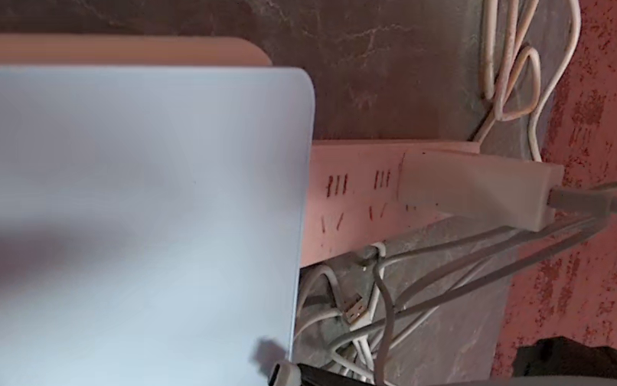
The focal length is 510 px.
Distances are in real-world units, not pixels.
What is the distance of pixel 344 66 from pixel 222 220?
0.14m

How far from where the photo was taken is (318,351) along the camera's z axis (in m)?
0.29

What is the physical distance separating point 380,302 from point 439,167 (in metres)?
0.12

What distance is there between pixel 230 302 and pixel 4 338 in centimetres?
7.3

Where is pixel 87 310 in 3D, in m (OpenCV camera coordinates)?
(-0.049, 0.025, 0.106)

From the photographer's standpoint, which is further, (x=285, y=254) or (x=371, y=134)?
(x=371, y=134)

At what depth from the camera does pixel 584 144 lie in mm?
786

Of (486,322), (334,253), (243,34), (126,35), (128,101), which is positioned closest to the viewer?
(128,101)

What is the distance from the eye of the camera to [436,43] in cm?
35.7

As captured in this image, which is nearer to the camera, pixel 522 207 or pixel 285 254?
pixel 285 254

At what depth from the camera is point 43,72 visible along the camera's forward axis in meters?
0.09

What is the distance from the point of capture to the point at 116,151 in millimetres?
106

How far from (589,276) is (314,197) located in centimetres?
68.6

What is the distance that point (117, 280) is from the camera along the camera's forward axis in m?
0.11

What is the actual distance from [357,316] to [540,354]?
130 mm

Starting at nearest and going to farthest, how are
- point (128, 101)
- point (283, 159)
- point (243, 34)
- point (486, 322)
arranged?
point (128, 101) → point (283, 159) → point (243, 34) → point (486, 322)

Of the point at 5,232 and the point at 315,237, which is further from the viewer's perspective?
the point at 315,237

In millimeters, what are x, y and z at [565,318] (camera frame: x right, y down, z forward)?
(330, 159, 791)

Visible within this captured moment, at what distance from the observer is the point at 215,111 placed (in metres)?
0.13

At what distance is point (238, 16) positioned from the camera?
0.607ft

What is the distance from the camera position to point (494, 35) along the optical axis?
17.92 inches

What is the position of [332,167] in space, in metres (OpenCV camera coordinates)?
(0.007, -0.009, 0.209)
